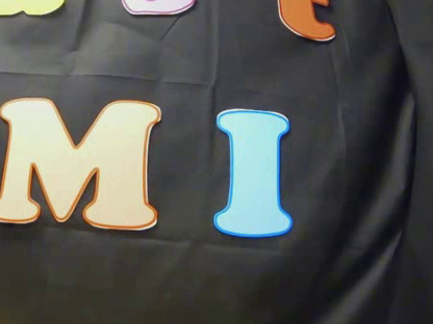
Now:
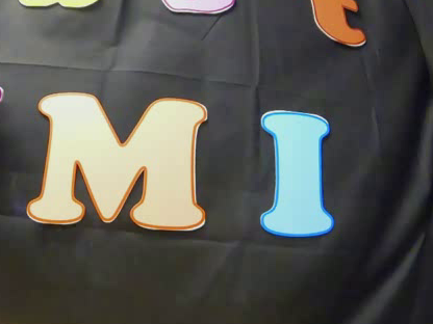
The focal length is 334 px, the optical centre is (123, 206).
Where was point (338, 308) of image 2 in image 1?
[303, 310]
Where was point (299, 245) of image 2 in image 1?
[255, 245]
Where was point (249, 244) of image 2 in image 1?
[202, 244]
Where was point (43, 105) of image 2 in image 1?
[3, 110]
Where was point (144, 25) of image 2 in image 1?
[104, 29]
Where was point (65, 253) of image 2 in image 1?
[24, 251]
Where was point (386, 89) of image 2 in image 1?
[356, 84]
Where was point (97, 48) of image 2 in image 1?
[58, 53]
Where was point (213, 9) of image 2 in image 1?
[173, 10]
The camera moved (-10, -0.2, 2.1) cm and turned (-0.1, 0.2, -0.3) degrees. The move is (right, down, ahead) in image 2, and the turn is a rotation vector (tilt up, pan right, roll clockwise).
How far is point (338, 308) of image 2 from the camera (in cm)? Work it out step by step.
Same point in image 1: (303, 310)
Lens distortion: too large to triangulate
Depth ~ 65.2 cm
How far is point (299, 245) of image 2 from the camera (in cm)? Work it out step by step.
Same point in image 1: (255, 245)
Lens distortion: too large to triangulate
Depth ~ 64.6 cm
